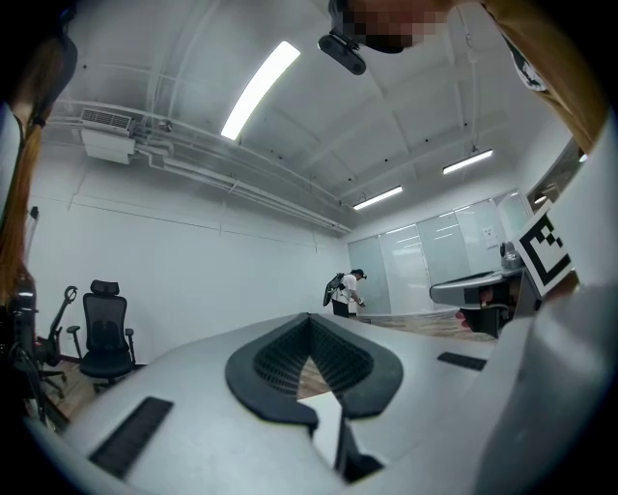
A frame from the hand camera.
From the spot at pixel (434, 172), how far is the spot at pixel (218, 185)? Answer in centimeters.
524 cm
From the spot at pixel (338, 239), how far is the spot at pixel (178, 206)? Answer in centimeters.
448 cm
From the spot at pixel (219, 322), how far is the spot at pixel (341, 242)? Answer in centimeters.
422 cm
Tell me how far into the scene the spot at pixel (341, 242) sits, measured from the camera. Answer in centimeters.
501 cm
